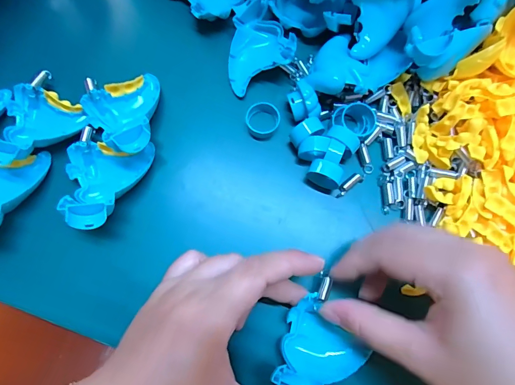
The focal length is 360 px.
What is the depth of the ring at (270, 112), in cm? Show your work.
Endpoints: (262, 101), (262, 140)
True size ~ 3.0 cm
Apparent size = 140 - 101 = 39 px
Distance = focal length * true size / apparent size = 360 * 3.0 / 39 = 27.7 cm
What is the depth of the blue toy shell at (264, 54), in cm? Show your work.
Endpoints: (242, 24), (242, 97)
True size ~ 5.6 cm
Apparent size = 97 - 24 = 73 px
Distance = focal length * true size / apparent size = 360 * 5.6 / 73 = 27.6 cm
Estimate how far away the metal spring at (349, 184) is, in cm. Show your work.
Endpoints: (335, 196), (363, 175)
True size ~ 2.6 cm
Apparent size = sqrt((363 - 335)**2 + (196 - 175)**2) = 35 px
Distance = focal length * true size / apparent size = 360 * 2.6 / 35 = 26.7 cm
